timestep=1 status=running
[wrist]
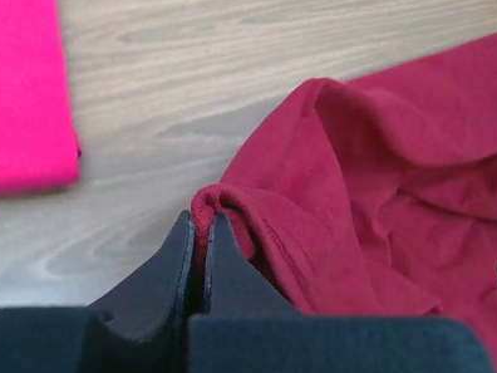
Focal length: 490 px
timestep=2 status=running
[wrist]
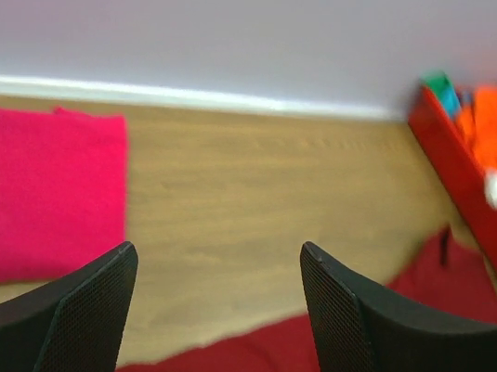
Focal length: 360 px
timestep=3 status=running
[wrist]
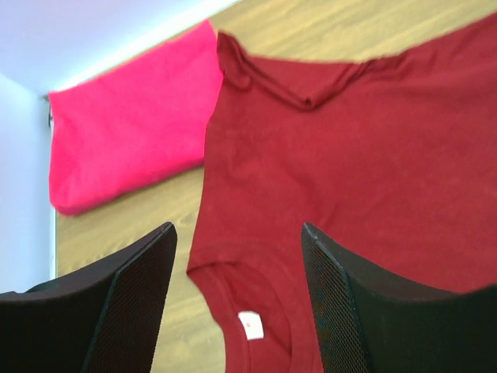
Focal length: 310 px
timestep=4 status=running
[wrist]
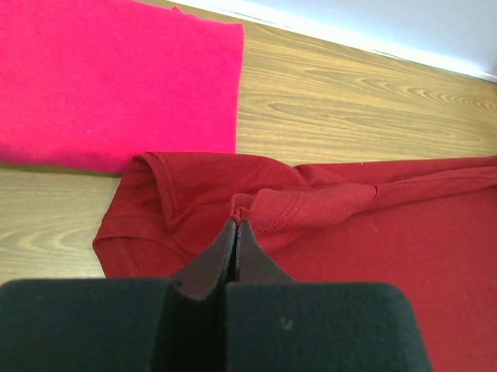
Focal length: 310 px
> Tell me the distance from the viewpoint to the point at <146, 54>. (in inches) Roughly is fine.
13
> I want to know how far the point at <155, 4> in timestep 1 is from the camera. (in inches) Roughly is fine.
17
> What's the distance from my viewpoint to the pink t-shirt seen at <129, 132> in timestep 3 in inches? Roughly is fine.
16
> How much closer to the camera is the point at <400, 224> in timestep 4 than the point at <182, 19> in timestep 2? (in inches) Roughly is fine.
4
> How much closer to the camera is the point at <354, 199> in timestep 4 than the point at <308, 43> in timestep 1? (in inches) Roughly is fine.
5
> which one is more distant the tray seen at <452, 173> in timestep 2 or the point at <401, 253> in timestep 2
tray seen at <452, 173> in timestep 2
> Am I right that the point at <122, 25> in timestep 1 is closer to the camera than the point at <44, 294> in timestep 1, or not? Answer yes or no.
No
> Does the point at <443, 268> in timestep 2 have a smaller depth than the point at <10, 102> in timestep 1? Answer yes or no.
No
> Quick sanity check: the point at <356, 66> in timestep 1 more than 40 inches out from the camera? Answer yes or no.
No
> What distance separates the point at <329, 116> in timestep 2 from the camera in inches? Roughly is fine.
27
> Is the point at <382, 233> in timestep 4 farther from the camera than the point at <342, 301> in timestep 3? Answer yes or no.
Yes
